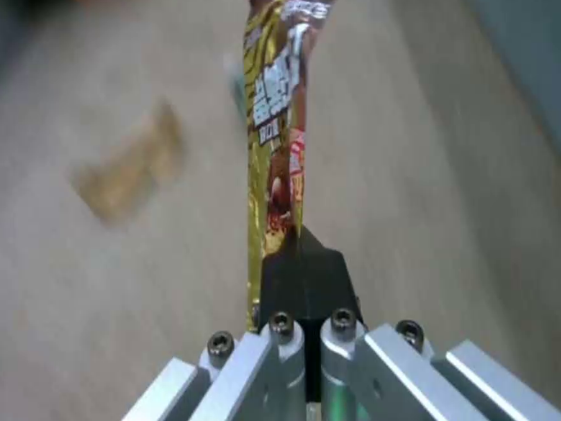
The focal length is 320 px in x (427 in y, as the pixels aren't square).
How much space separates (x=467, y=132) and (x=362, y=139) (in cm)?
15.8

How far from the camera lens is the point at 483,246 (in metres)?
0.385

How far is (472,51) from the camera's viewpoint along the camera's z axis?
0.603 meters

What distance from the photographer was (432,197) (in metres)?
0.443

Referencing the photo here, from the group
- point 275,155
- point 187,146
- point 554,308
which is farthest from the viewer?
point 187,146

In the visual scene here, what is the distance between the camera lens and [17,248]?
0.600 metres

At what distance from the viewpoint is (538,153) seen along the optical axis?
441 mm

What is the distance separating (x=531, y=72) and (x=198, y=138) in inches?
21.86

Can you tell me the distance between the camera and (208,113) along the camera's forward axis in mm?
686

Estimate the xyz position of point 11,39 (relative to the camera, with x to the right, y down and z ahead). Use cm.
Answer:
(-84.4, -40.4, 96.8)

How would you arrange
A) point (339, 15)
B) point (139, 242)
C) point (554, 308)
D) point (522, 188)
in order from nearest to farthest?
point (554, 308) < point (522, 188) < point (139, 242) < point (339, 15)

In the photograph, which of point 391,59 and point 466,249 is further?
point 391,59

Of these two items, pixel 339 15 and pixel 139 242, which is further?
pixel 339 15

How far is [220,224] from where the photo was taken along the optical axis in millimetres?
507

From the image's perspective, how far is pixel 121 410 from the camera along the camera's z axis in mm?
374

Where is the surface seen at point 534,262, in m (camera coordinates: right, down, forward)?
(0.288, 0.044, 0.361)

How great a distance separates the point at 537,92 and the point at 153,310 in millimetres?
569

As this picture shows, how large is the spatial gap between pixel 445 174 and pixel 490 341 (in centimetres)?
19.3

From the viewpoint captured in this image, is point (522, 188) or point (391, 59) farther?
point (391, 59)

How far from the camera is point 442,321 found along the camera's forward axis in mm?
349

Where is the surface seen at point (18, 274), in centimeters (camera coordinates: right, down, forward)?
(-47.3, 8.7, 55.8)

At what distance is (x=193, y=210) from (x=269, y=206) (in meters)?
0.421

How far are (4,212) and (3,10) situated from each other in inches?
23.31
